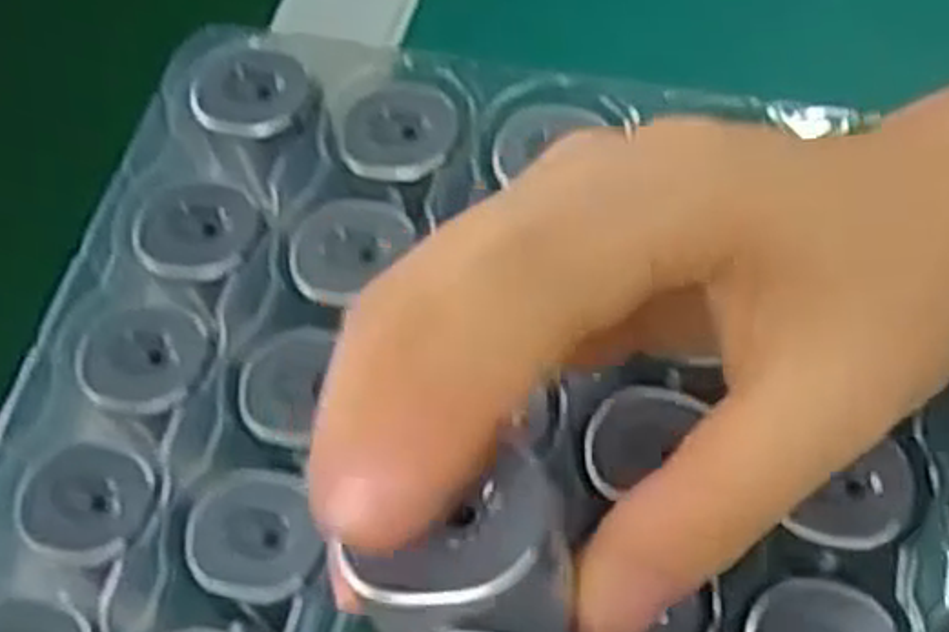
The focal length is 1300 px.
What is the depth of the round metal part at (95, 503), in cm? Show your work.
Edge pixels: (15, 503), (155, 503)
Real size ≈ 3.0 cm
Apparent size = 155 − 15 = 140 px
Depth = focal length × real size / apparent size = 1300 × 3.0 / 140 = 27.9 cm
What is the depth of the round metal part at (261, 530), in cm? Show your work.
Edge pixels: (183, 541), (321, 541)
Real size ≈ 2.9 cm
Apparent size = 321 − 183 = 138 px
Depth = focal length × real size / apparent size = 1300 × 2.9 / 138 = 27.3 cm
